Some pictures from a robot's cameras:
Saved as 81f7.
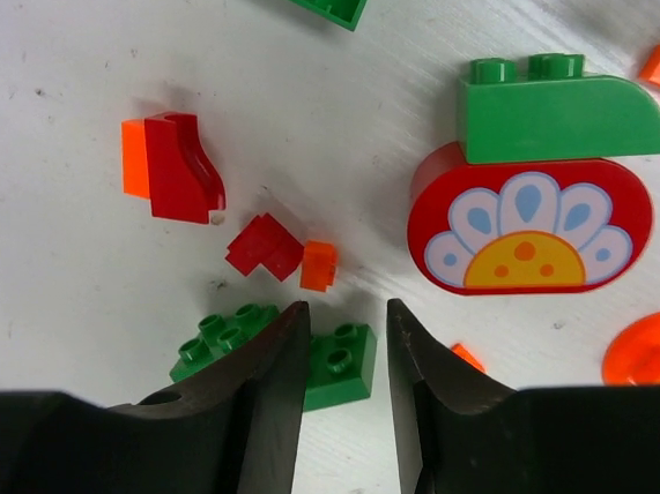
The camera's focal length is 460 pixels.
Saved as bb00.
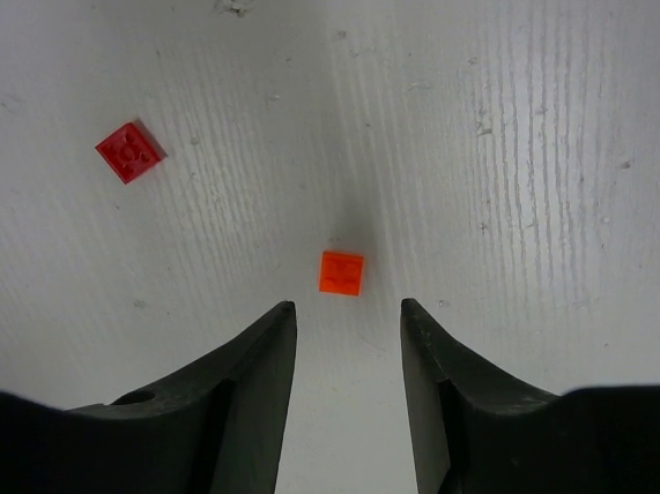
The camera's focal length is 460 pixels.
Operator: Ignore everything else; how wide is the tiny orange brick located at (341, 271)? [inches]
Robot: 0.6 inches
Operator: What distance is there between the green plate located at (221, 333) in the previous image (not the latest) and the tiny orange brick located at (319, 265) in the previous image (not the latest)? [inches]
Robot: 1.7 inches
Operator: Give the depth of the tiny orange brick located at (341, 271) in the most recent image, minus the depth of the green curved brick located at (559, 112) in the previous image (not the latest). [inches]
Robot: 2.7 inches
